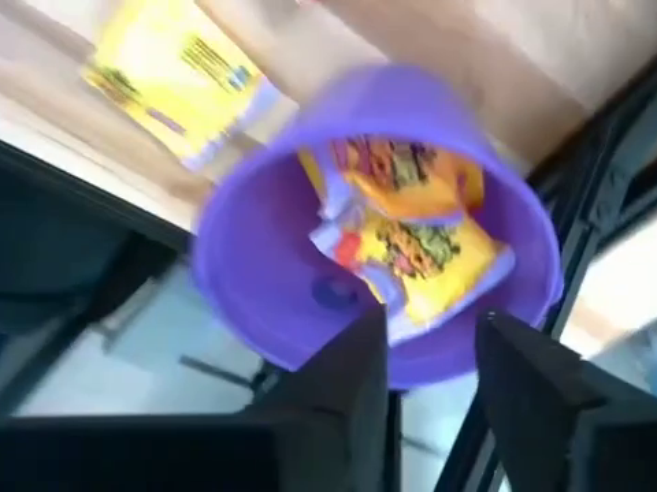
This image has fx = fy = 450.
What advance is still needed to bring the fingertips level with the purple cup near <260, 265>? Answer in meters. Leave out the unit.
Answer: 0.106
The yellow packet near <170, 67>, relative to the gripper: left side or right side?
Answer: left
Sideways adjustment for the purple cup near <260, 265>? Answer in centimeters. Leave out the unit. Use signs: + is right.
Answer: -7.8
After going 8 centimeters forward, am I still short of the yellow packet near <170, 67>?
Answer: Yes.
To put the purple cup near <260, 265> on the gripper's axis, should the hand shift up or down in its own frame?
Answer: down
